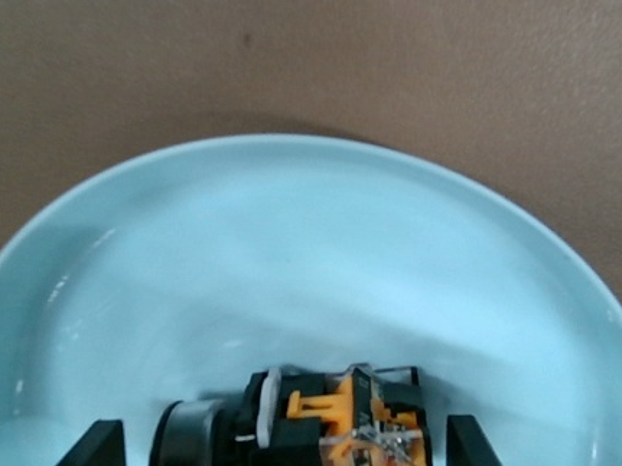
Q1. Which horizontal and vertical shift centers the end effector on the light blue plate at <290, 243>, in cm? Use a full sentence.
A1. For the TCP to aim directly at the light blue plate at <290, 243>, the required in-plane correction is 0.2 cm to the right and 5.8 cm up.

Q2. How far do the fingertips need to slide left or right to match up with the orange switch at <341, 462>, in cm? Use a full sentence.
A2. The side offset from the fingertips to the orange switch at <341, 462> works out to 1.4 cm to the right.

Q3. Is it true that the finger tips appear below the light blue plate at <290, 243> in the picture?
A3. Yes.

